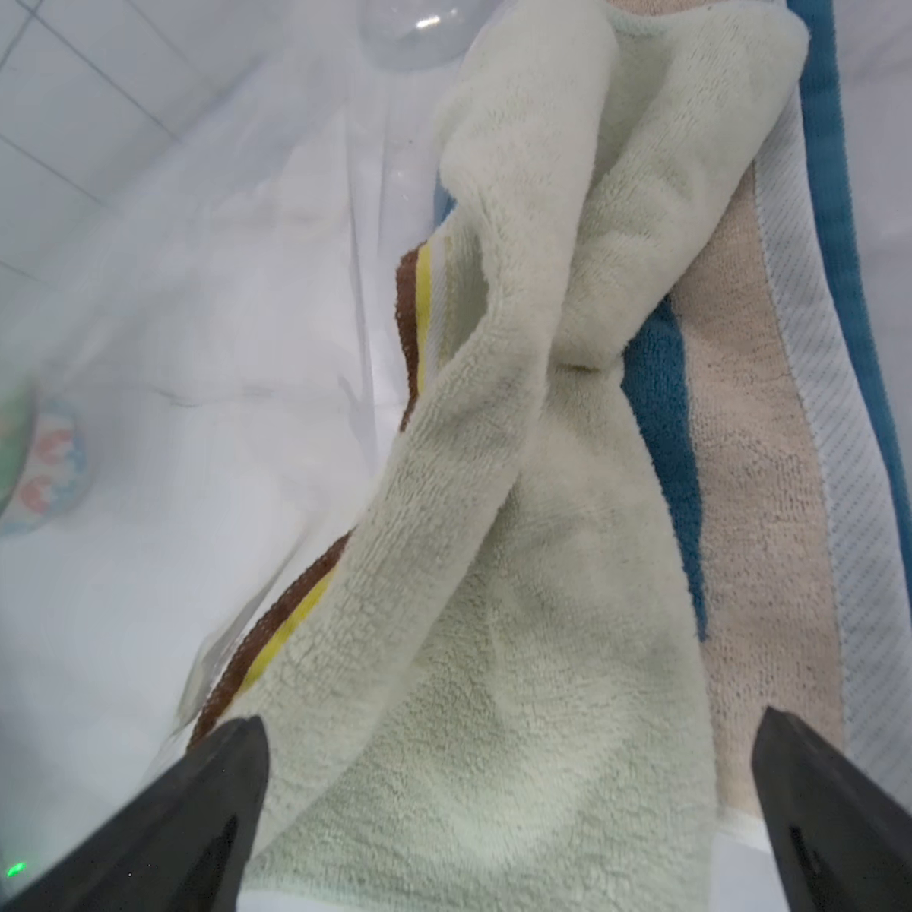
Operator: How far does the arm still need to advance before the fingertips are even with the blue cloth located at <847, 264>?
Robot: Approx. 15.1 centimeters.
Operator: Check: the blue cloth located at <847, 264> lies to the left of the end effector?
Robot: Nope.
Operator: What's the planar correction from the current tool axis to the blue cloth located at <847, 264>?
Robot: 13.2 centimeters right / 6.1 centimeters up.
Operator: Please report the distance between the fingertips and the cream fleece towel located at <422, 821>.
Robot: Approx. 9.0 centimeters.
